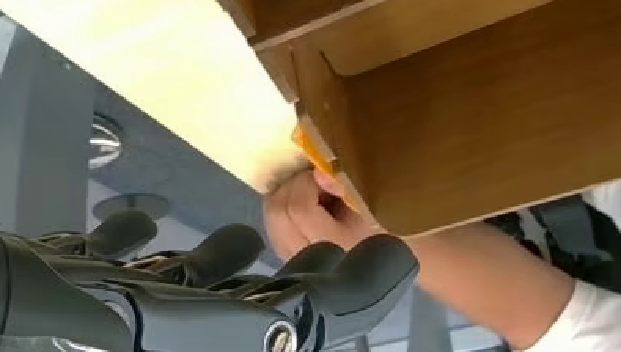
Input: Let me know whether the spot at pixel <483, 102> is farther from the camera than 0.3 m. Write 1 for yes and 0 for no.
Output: 0
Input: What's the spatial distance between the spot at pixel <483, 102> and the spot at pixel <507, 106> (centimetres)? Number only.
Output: 0.7
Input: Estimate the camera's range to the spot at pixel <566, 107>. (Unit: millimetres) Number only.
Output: 220
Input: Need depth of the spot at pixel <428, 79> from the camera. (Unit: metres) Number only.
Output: 0.239
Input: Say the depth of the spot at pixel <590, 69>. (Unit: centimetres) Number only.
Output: 22.1
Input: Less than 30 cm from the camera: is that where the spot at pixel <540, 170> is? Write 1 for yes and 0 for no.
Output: 1
